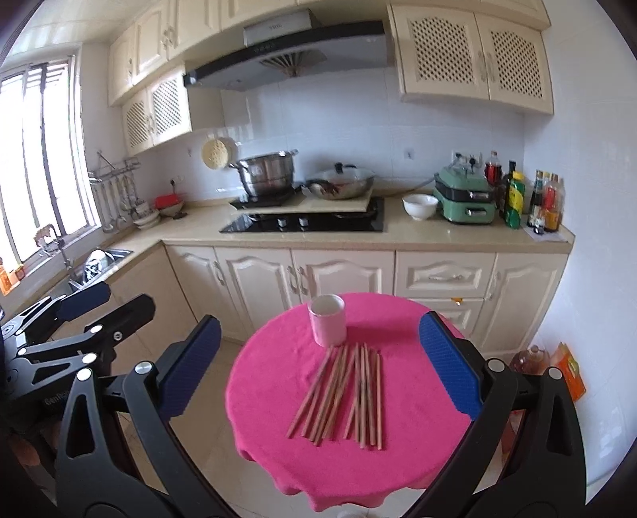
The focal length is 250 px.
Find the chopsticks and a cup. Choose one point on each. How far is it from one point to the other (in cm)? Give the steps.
Chopsticks: at (358, 394), depth ~ 42.1 cm
Cup: at (327, 326), depth ~ 52.7 cm
Gap across the image ~ 13.3 cm
Depth gap = 52.7 - 42.1 = 10.6 cm
Straight-line distance = sqrt(gap across the image**2 + depth gap**2) = sqrt(13.3**2 + 10.6**2) = 17.0 cm
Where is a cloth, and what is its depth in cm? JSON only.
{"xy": [413, 430], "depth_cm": 32.9}
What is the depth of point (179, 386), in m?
0.070
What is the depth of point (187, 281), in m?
1.287
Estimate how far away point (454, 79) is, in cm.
71.0
